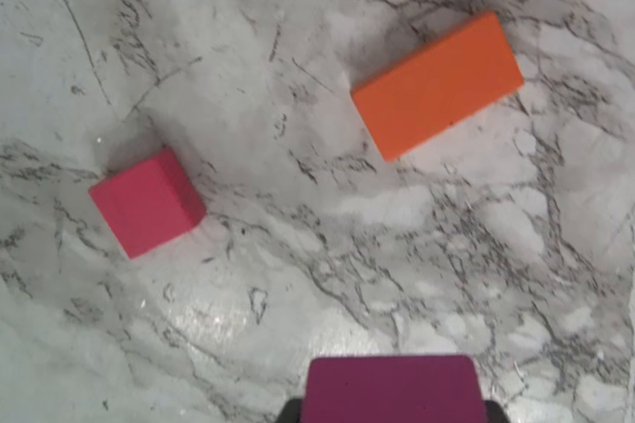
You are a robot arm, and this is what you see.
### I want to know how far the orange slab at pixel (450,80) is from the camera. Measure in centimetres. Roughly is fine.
19 centimetres

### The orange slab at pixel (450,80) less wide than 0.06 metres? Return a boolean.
true

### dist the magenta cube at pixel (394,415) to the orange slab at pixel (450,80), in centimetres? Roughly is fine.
12 centimetres

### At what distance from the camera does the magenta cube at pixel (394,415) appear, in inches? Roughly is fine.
3 inches

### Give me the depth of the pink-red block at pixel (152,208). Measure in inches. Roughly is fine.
7 inches

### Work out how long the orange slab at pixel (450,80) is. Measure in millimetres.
60 millimetres

